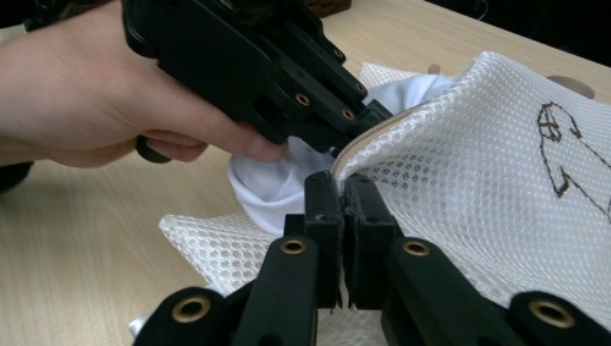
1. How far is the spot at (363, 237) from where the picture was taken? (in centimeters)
roughly 7.4 cm
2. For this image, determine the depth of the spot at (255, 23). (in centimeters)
roughly 10.9 cm
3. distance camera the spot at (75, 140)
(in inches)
roughly 5.2 in
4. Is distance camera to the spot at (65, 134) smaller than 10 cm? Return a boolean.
false
